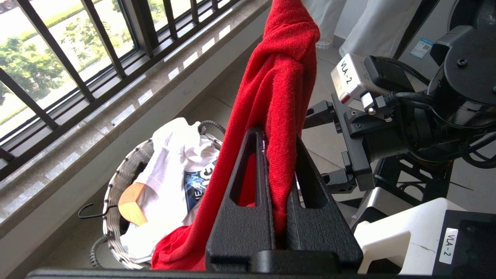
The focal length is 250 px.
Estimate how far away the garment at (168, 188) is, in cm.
62.9
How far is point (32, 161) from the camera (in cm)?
72.3
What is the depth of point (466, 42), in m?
0.176
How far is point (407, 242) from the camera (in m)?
0.351
